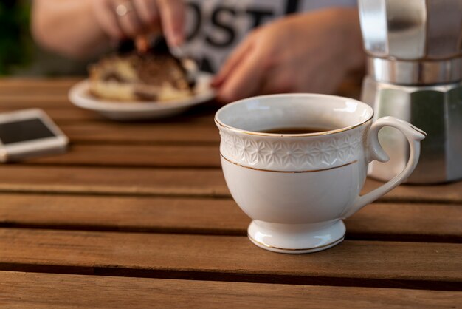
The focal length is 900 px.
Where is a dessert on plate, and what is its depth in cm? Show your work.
Position in the image: (142, 75)
Edge pixels: (89, 76), (193, 75)
Size in pixels = √((193 - 89)² + (76 - 75)²) = 104 px
Real size ≈ 11.4 cm
Distance = focal length × real size / size in pixels = 900 × 11.4 / 104 = 98.7 cm
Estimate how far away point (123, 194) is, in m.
0.718
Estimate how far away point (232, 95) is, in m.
0.916
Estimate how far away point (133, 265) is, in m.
0.613
